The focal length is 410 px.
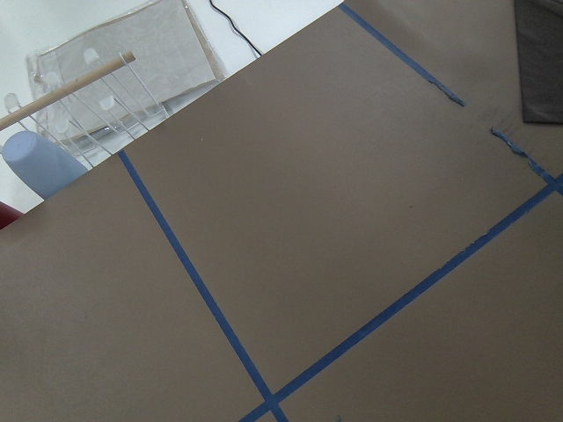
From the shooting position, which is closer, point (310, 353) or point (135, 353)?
point (310, 353)

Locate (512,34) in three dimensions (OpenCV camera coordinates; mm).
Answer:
(315, -245, 557)

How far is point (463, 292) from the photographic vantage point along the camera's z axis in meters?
0.442

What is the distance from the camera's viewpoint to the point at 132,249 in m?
0.531

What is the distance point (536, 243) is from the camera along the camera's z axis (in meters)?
0.448

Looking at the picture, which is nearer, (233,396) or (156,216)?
(233,396)

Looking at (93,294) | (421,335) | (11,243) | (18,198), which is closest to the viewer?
(421,335)

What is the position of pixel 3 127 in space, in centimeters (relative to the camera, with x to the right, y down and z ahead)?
(-38.7, -11.9, 56.6)

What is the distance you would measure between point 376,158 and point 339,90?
0.121 m

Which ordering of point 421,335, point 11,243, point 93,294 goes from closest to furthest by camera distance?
1. point 421,335
2. point 93,294
3. point 11,243

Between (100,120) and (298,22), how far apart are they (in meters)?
0.406

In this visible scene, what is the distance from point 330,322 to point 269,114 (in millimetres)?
295

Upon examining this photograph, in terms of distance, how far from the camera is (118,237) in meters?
0.541

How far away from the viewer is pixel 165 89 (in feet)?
2.455

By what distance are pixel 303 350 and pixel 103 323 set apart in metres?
0.247

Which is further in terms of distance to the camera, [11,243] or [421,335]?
[11,243]

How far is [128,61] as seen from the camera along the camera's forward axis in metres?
0.568

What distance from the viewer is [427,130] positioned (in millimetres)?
523

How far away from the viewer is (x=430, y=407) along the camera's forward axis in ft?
1.334

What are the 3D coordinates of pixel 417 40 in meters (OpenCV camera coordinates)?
(0.192, -0.245, 0.580)

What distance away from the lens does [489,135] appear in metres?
0.506

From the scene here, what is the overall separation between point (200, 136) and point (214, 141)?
24 millimetres

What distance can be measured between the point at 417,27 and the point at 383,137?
190 millimetres
